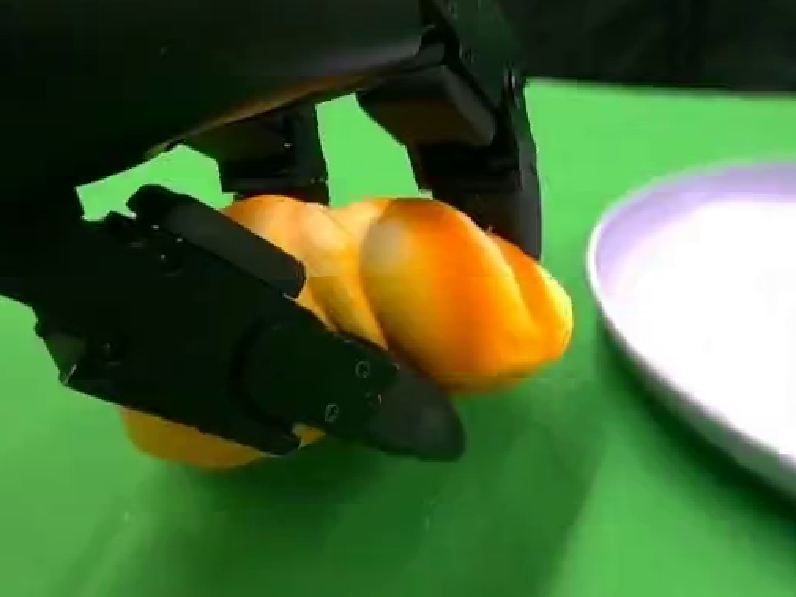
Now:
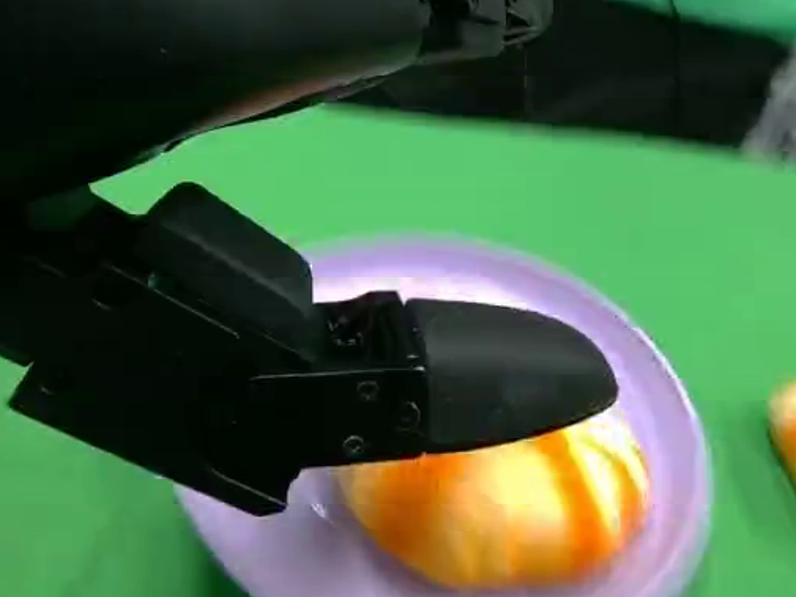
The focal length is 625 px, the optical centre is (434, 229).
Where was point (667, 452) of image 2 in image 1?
out of view
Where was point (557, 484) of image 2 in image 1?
out of view
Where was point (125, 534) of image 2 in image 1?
[532, 400]
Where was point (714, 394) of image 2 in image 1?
out of view
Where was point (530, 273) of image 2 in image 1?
out of view
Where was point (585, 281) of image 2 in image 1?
out of view
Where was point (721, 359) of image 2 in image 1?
out of view
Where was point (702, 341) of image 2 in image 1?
out of view
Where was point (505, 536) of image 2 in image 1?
out of view
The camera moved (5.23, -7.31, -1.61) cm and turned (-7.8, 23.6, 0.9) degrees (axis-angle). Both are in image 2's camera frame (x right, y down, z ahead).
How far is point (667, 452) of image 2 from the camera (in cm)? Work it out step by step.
In image 1: out of view, so can't triangulate
Estimated depth ≈ 23.6 cm
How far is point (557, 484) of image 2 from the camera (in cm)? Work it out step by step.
In image 1: out of view, so can't triangulate
Estimated depth ≈ 19.0 cm
